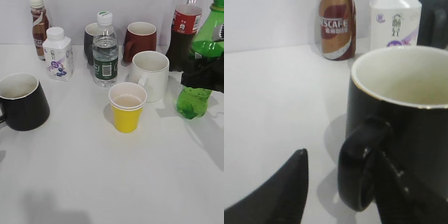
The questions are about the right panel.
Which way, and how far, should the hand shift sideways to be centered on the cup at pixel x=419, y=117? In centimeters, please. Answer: right by 3.9 cm
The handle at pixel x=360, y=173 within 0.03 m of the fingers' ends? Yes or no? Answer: yes
